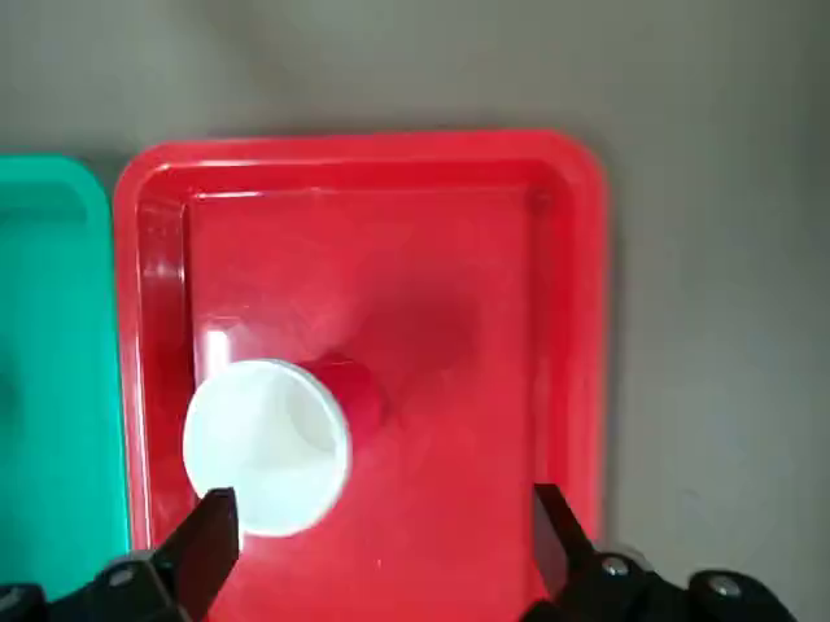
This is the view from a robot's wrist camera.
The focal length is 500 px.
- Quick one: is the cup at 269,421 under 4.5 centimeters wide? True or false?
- False.
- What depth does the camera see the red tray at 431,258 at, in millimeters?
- 292 millimeters.
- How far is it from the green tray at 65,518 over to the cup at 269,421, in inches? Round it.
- 9 inches.
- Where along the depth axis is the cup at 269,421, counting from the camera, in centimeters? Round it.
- 20 centimeters.
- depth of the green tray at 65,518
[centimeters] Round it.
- 33 centimeters.
